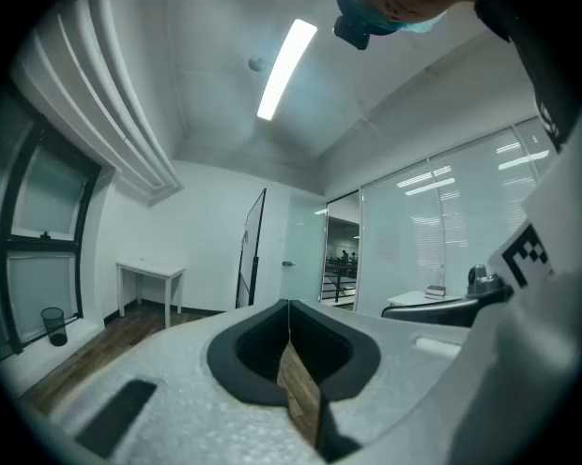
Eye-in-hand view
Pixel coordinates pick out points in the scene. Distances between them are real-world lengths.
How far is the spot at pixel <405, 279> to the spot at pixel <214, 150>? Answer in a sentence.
The 3D distance between the spot at pixel <405, 279> and the spot at pixel <214, 150> comes to 3.79 metres.
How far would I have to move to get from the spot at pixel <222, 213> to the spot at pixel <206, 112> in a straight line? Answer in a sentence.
Going straight from the spot at pixel <222, 213> to the spot at pixel <206, 112> covers 1.98 metres.
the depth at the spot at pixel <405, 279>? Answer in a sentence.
In this image, the depth of the spot at pixel <405, 279> is roughly 1.43 metres.
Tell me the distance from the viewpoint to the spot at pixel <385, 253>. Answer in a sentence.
The range from the camera to the spot at pixel <385, 253> is 1.73 metres.
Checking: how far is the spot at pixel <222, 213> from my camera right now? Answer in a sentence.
The spot at pixel <222, 213> appears at a camera distance of 2.27 metres.
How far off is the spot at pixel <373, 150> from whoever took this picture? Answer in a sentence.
The spot at pixel <373, 150> appears at a camera distance of 2.21 metres.
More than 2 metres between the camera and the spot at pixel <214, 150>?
yes
